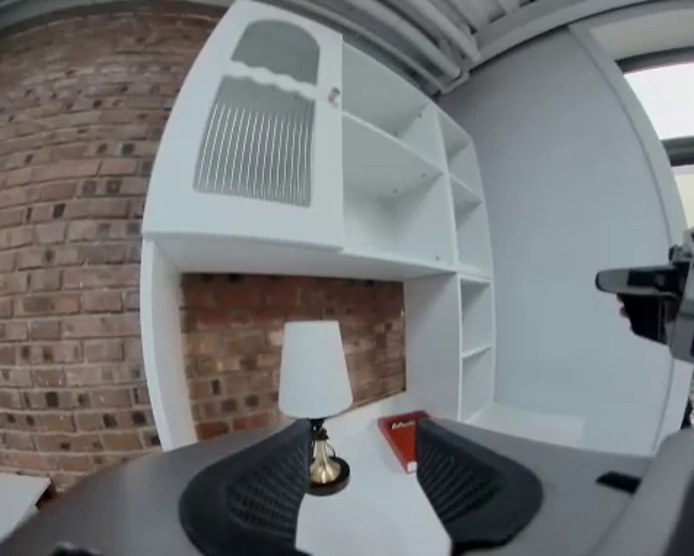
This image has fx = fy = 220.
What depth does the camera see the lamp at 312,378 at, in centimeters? 37.5
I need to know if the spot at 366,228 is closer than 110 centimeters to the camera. Yes.
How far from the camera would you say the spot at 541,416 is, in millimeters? 509
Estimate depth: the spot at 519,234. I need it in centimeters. 95.6
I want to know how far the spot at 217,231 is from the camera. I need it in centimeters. 28.0
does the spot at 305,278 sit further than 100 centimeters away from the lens No.
